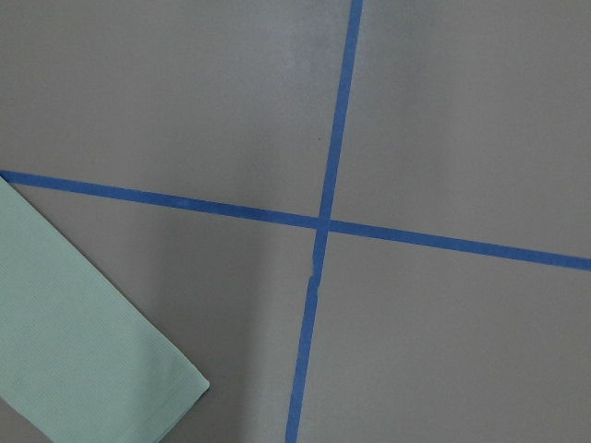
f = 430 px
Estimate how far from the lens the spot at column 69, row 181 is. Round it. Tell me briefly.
About 0.36 m from the camera.

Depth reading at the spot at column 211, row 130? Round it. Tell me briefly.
I'd say 0.37 m.

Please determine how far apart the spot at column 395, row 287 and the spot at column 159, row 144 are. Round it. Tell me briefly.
Estimated: 0.23 m.

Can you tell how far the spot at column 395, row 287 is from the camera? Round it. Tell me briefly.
0.36 m or so.

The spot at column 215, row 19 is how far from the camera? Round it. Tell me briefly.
About 0.37 m from the camera.

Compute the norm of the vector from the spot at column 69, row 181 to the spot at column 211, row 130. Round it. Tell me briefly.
0.13 m

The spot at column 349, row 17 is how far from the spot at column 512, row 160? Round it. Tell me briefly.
Just about 0.19 m.

